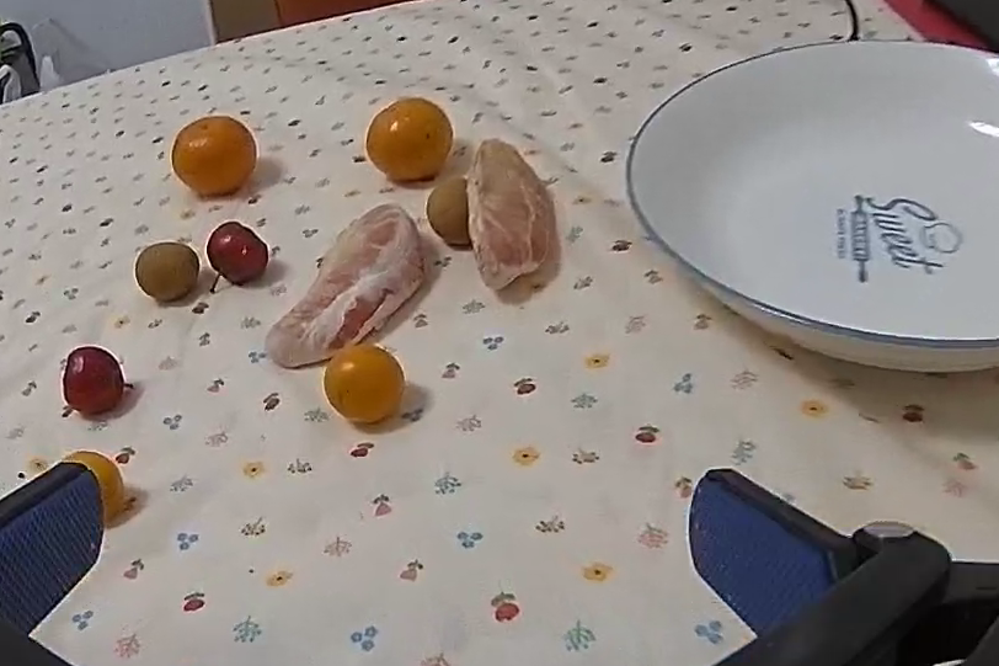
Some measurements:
Which side edge of the image is the small orange at (213,155) close to, left or right?
Answer:
left
If the photo is rotated 180 degrees, on which side of the peeled pomelo segment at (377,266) does the small red fruit at (90,383) appear, left or right?
Answer:
right
Imagine looking back at the camera from the far side of the scene. Would the peeled pomelo segment be on your left or right compared to the small orange at (213,155)?
Answer:
left
